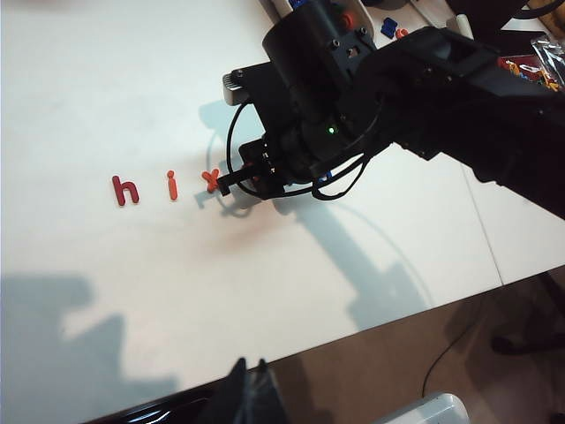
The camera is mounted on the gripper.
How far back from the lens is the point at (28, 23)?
Maybe 43.2 cm.

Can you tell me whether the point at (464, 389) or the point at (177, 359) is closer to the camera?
The point at (177, 359), by the look of it.

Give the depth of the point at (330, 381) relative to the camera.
I'd say 126.4 cm.

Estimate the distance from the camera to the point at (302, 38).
I'd say 27.9 cm.

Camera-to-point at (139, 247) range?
About 41.4 cm from the camera.

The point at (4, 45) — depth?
Somewhere near 41.6 cm.

